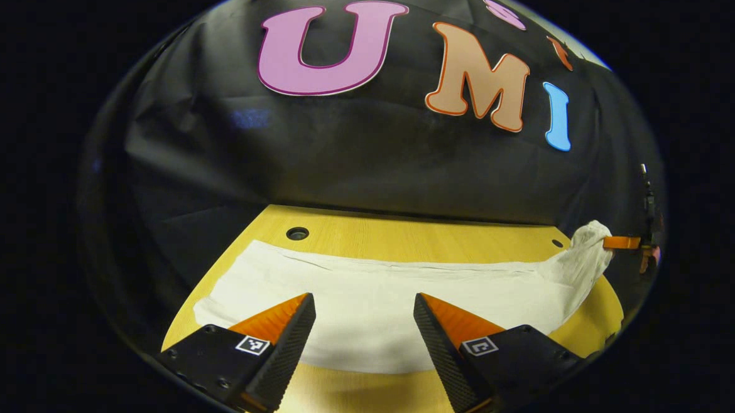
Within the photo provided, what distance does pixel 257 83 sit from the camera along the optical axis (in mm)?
334

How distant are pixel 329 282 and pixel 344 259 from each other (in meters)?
0.07

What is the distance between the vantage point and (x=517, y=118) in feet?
1.15

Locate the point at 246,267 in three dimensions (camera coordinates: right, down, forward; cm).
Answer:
(-24.2, 13.6, 33.3)

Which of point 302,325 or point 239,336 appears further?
point 302,325

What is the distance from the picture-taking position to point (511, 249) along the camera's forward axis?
1.452 ft

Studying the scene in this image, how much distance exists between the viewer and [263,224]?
19.22 inches

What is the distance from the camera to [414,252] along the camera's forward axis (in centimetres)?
43.0

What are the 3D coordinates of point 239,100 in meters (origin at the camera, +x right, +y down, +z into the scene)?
(-0.318, -0.303, 0.356)

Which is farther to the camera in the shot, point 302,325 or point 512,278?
point 512,278

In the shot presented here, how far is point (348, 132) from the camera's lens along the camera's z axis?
41.7cm

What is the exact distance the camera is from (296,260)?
37.0cm

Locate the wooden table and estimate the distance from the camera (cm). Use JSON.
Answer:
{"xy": [406, 230], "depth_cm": 51.0}

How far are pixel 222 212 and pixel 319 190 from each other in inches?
12.93

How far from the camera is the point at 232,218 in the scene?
0.53 meters

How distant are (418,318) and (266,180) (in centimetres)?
52.6

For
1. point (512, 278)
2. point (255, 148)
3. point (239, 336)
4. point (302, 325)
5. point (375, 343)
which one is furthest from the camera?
point (255, 148)

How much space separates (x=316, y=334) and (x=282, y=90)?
20.95 inches
